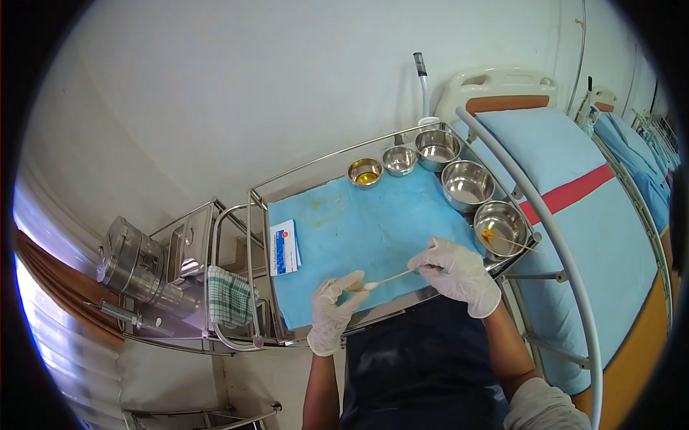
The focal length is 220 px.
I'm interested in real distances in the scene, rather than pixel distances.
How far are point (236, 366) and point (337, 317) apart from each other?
1399mm

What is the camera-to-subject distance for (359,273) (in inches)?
14.14

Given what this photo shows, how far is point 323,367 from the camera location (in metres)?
0.323

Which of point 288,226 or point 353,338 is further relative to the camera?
point 353,338

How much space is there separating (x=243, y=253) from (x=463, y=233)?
1446 mm

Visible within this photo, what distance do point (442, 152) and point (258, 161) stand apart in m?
1.222

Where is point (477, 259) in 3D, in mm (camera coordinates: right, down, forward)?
(187, 61, 286)

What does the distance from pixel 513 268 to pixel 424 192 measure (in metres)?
0.439

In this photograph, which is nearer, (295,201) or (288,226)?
(288,226)

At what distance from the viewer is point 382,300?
1.255ft

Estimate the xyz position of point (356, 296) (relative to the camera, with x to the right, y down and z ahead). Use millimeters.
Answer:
(8, 125, 336)

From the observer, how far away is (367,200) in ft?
1.667

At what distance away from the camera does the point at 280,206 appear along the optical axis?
1.811 ft

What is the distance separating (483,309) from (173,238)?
898 millimetres

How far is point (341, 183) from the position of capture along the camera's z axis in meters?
0.549

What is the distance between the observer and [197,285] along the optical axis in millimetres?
669

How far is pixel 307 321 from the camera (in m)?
0.391

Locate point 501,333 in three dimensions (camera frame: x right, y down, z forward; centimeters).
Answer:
(22.7, 17.4, 23.9)

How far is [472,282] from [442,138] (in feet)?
1.251

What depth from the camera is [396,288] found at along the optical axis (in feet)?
1.251
